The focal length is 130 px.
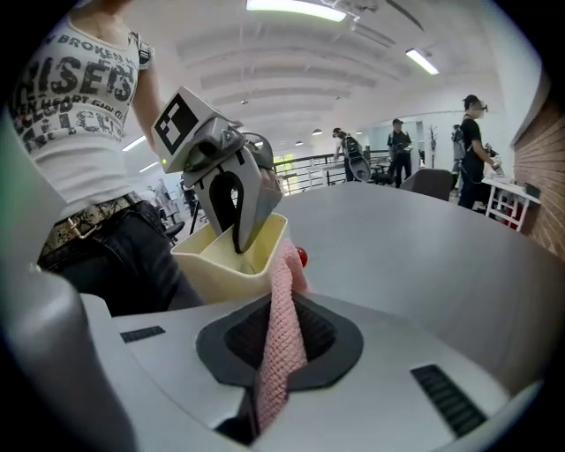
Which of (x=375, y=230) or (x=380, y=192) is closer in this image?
(x=375, y=230)

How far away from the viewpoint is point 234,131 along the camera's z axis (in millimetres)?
120

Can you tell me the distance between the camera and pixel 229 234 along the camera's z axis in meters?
0.146

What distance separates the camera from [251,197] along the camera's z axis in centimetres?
13.5

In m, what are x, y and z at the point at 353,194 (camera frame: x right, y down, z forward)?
(0.304, -0.126, 0.542)

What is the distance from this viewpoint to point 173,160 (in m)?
0.115

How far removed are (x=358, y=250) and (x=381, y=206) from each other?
0.259 metres

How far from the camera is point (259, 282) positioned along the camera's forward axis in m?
0.110

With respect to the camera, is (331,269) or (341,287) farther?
(331,269)

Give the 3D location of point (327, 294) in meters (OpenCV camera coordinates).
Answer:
(0.057, 0.095, 0.159)

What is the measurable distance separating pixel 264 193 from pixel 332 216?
290 millimetres

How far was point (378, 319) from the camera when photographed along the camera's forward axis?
0.109 meters

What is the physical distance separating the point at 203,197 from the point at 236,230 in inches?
2.60

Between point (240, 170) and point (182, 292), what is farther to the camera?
point (182, 292)

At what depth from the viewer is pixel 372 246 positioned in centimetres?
22.2

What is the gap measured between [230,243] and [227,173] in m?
0.080

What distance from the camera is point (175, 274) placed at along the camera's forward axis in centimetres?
23.0

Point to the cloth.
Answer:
[282, 335]
